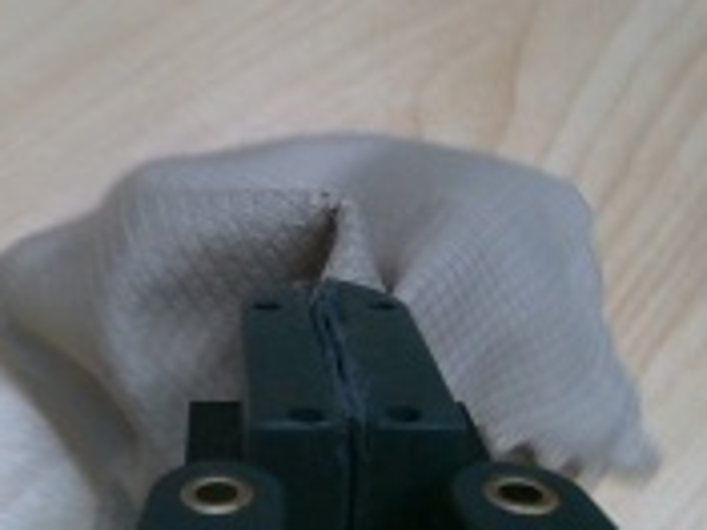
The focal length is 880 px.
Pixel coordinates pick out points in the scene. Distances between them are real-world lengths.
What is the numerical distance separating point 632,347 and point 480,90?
3.11 inches

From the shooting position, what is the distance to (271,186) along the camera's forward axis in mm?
163

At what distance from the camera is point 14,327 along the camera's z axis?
0.563ft

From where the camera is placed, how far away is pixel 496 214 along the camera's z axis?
16.5 centimetres

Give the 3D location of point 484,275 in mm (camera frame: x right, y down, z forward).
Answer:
(22, 2, 157)

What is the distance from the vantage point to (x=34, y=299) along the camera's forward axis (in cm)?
16.4

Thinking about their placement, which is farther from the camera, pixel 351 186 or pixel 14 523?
pixel 351 186

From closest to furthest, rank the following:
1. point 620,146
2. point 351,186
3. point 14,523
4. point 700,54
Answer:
point 14,523, point 351,186, point 620,146, point 700,54

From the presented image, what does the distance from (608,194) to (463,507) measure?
0.164 m

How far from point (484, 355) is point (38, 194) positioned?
105mm

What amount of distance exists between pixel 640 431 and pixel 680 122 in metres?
0.096

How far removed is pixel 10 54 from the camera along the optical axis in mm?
214

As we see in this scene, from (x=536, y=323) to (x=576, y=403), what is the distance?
0.061 feet

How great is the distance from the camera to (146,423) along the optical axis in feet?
0.479

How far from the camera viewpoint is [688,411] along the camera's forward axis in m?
0.192

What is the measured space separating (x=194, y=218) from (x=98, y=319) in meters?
0.025

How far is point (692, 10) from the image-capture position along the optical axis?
273mm

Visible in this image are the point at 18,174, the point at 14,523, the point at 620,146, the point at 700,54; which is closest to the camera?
the point at 14,523

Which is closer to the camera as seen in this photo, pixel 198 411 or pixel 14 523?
pixel 198 411

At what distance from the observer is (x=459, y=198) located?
16.5 cm

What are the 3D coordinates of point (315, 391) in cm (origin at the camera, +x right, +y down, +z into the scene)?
(-0.4, 1.3, 8.8)

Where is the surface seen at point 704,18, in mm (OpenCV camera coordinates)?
(100, -71, 272)

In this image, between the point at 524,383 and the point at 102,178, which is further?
the point at 102,178
